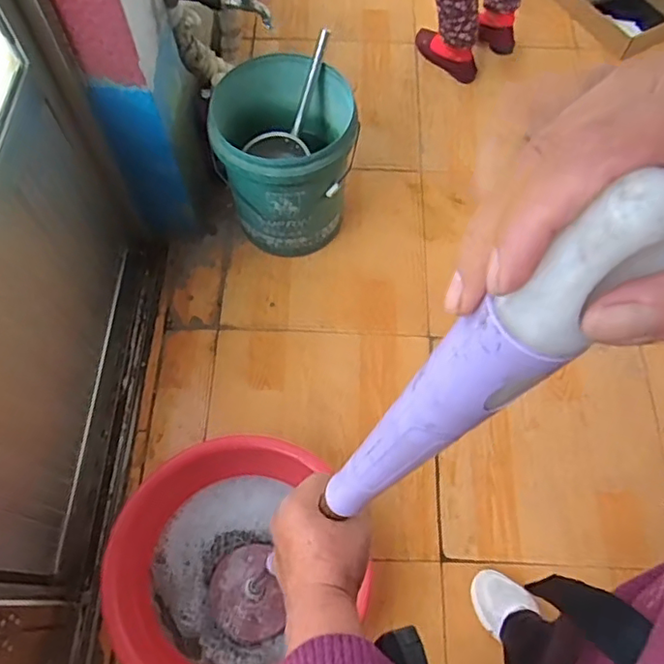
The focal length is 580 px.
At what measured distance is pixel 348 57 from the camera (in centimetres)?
169.2

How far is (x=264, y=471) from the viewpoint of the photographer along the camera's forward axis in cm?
112.1

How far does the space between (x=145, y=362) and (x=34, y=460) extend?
360 millimetres

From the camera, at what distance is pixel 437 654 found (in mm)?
1097

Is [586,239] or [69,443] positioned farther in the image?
[69,443]

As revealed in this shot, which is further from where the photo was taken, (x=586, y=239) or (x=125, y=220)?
(x=125, y=220)

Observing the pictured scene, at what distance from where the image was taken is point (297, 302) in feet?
4.533

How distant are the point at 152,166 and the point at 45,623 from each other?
2.830 ft

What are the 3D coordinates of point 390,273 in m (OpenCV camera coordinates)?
(0.146, -0.146, 1.453)

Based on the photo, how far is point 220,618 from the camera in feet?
3.417

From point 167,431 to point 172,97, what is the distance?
2.239 feet

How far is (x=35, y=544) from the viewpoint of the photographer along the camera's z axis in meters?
1.013

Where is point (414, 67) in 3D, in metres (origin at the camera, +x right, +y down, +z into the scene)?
(0.239, -0.763, 1.684)

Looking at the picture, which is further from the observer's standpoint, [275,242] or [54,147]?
[275,242]

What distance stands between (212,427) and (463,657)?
663 mm

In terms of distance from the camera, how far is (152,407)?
49.75 inches

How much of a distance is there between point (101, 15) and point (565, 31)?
1.401 m

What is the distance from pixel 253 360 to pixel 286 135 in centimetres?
50.5

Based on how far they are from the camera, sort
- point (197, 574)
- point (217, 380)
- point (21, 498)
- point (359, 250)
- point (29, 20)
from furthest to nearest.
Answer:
point (359, 250), point (217, 380), point (197, 574), point (21, 498), point (29, 20)

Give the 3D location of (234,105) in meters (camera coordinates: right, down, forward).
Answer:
(-0.219, -0.508, 1.314)

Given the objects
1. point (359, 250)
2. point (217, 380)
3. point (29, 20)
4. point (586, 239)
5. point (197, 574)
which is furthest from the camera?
point (359, 250)

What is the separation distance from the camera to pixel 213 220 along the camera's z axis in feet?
4.928

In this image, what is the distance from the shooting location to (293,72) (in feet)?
4.147
